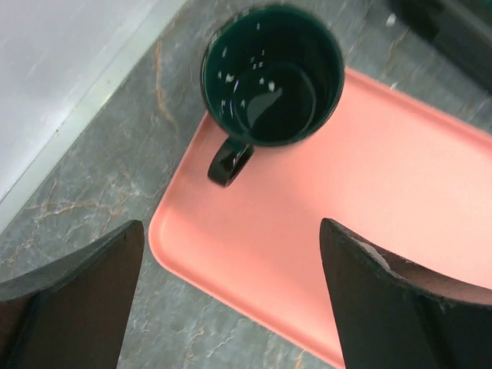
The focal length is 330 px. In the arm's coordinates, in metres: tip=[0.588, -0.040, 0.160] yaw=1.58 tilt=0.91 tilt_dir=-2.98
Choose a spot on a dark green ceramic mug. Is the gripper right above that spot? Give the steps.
Dark green ceramic mug: pixel (273, 65)
Going straight down, the gripper lands at: (262, 209)
Error right in the picture ≈ 0.011 m
Error up in the picture ≈ 0.118 m
Picture right, in the arm's axes = (cos(yaw), sin(yaw)) = (cos(1.58), sin(1.58)) = (-0.009, 1.000)
Picture up, in the arm's axes = (-sin(yaw), cos(yaw)) = (-1.000, -0.009)
Move = error right * picture right + error up * picture up = 0.011 * (-0.009, 1.000) + 0.118 * (-1.000, -0.009) = (-0.118, 0.010) m
Goal = tip + move = (0.588, -0.040) + (-0.118, 0.010) = (0.470, -0.030) m
Length of the move = sqrt((-0.118)^2 + 0.010^2) = 0.118 m
Lined up (within 0.02 m)? 0.118 >= 0.02, so no
